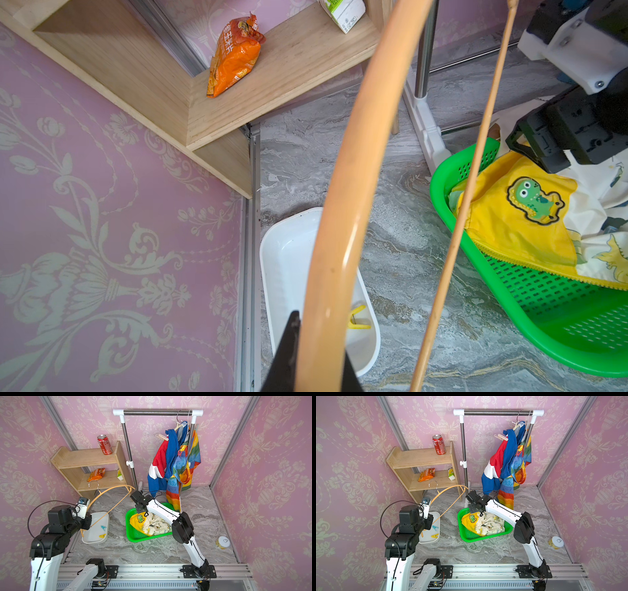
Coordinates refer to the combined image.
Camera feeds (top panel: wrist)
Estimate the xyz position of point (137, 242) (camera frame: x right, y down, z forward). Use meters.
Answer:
(-0.262, 0.065, 0.330)

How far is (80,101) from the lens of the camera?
29.8 centimetres

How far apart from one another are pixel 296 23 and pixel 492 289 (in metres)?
0.513

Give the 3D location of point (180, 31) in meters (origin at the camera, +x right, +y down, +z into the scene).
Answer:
(-0.297, -0.343, 0.491)

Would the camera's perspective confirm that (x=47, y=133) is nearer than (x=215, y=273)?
Yes

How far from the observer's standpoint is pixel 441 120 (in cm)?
48.8

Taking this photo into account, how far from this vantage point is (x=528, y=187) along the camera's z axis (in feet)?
0.987

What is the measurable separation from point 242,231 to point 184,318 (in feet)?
0.769

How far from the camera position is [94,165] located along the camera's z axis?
298mm

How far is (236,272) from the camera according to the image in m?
0.536

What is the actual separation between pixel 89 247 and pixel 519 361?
1.883 feet

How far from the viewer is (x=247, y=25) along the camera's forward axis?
1.290 ft

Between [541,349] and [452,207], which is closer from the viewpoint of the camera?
[541,349]

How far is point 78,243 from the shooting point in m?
0.264

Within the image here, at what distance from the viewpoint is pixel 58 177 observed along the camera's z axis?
258 millimetres

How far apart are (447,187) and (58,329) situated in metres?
0.514

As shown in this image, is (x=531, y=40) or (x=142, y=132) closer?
(x=531, y=40)
